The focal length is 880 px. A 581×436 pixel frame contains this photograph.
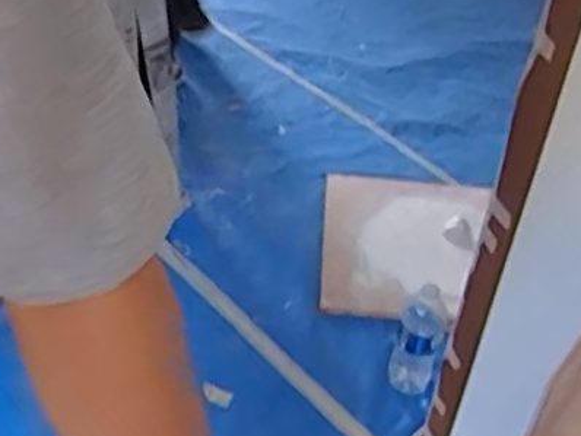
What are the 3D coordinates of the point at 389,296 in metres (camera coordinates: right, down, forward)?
(0.206, 0.165, 1.822)

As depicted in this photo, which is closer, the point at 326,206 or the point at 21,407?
the point at 21,407

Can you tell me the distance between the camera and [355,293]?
1850 mm

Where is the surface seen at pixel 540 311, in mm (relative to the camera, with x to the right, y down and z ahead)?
(365, 136, 1262)

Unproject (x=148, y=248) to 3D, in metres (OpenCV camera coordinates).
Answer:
(-0.067, 0.015, 0.419)

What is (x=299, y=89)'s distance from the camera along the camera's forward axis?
2519 millimetres

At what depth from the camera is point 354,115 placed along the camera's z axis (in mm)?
2407

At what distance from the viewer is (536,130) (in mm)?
1120

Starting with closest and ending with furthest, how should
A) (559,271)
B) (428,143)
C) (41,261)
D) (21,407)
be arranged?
1. (41,261)
2. (559,271)
3. (21,407)
4. (428,143)

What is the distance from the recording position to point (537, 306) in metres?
1.26

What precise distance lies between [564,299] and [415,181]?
3.209ft

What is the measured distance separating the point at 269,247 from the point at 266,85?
715 millimetres

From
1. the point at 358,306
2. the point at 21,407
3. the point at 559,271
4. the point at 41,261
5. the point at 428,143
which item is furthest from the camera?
the point at 428,143

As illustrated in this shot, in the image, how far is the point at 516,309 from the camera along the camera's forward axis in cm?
130.1

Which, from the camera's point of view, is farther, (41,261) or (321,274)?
(321,274)

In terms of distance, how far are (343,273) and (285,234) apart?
0.20m

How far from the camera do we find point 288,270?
76.21 inches

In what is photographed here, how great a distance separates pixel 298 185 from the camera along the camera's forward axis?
219.8cm

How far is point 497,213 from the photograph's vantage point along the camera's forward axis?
1.18 meters

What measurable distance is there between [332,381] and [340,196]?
57.3cm

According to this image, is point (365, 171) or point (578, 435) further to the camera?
point (365, 171)

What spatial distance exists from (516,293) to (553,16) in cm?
45.6

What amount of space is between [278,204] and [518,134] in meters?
1.01
